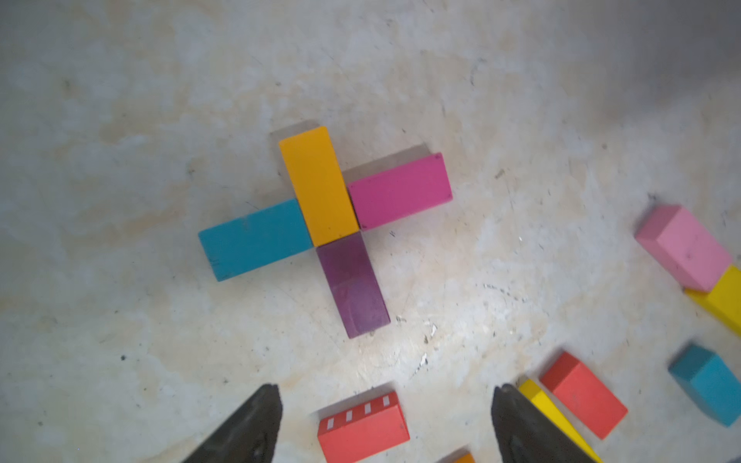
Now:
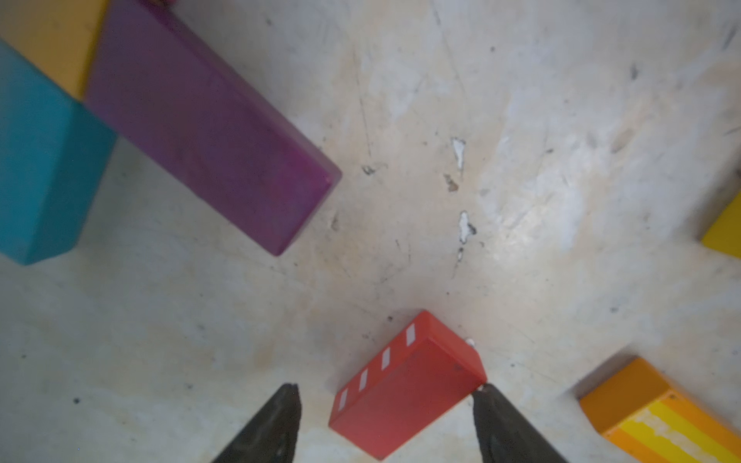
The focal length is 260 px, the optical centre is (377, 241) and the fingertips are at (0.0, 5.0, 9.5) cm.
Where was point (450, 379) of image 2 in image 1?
[397, 431]
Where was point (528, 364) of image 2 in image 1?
[423, 439]
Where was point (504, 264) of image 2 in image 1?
[432, 383]
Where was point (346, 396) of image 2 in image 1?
[333, 422]
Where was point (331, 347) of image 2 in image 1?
[333, 390]
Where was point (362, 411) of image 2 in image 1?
[342, 433]
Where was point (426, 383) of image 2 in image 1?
[382, 429]
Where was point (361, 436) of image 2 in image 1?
[331, 451]
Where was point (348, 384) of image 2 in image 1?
[334, 416]
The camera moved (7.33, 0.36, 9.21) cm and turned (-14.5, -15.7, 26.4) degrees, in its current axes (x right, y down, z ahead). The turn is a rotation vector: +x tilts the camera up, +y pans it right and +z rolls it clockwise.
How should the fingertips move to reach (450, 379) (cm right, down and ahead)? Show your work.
Match in image 1: (397, 431)
Lens distortion: small, but non-square pixels can throw off triangulation
Depth by eye ≈ 8.5 cm
Right of the camera ≈ 2.4 cm
Down from the camera ≈ 4.2 cm
From the fingertips = (right, down, depth) − fingertips = (2.4, 4.2, 8.5) − (0.0, 5.0, 9.5) = (2.4, -0.8, -1.0) cm
Between the fingers? maybe
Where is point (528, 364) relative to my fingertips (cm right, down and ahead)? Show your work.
Match in image 1: (423, 439)
Lens distortion: small, but non-square pixels can throw off triangulation
Depth by eye ≈ 9.8 cm
Right of the camera ≈ 5.7 cm
Down from the camera ≈ 4.3 cm
From the fingertips = (right, down, depth) − fingertips = (5.7, 4.3, 9.8) − (0.0, 5.0, 9.5) = (5.7, -0.7, 0.3) cm
Between the fingers? no
